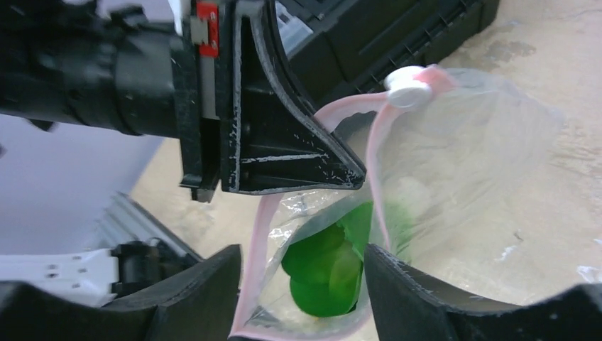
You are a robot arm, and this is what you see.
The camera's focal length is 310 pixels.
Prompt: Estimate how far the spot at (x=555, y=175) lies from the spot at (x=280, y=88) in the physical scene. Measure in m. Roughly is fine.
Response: 0.40

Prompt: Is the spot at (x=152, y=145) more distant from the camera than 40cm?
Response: yep

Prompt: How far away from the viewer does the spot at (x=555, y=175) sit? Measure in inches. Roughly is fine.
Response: 15

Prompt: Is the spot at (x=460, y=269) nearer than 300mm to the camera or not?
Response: nope

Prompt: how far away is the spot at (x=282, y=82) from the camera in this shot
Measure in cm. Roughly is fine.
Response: 15

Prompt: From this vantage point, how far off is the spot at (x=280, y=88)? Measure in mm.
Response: 147

